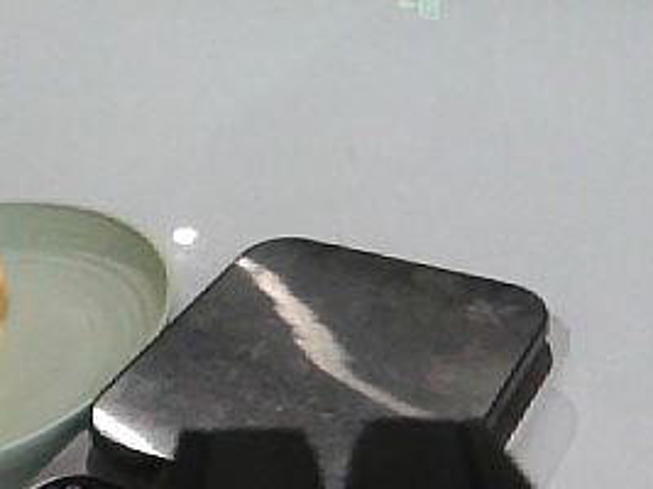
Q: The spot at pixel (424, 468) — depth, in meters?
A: 0.096
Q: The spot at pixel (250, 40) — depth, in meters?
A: 0.831
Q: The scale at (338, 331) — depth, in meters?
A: 0.464
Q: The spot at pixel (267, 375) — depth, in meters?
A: 0.444
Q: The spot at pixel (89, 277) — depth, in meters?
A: 0.565
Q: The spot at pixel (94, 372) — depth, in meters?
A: 0.505
